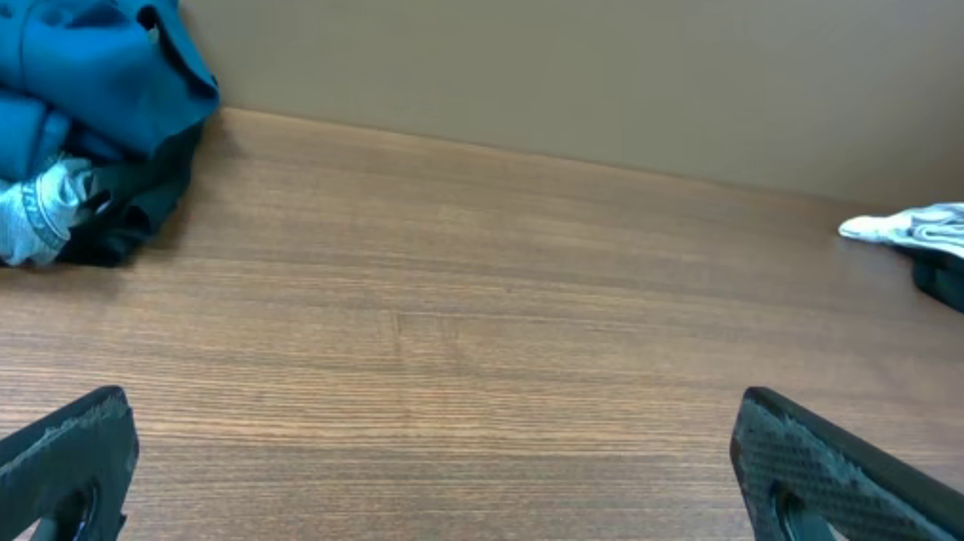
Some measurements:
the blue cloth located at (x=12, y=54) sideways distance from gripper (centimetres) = left: 23.2
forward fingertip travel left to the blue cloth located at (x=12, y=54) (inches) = 10.3
